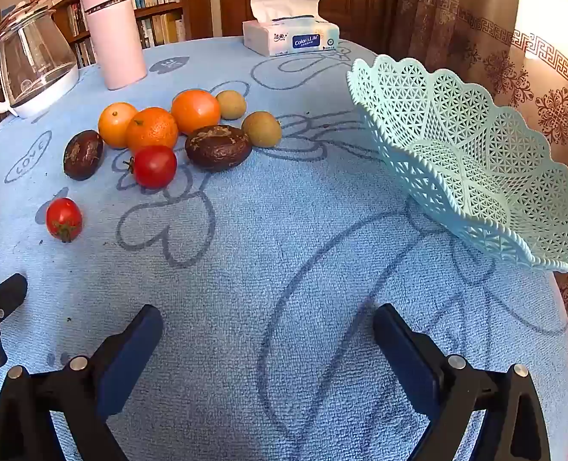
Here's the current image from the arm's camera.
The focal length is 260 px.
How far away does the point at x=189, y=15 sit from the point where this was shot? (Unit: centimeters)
approx. 75.9 cm
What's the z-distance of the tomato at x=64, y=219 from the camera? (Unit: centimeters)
approx. 11.4 cm
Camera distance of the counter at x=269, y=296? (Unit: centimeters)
approx. 11.5 cm
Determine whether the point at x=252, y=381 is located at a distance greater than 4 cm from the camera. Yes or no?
yes
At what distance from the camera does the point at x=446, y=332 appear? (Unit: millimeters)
approx. 105 mm
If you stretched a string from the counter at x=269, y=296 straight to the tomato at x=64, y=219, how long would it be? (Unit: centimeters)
approx. 12.6 cm
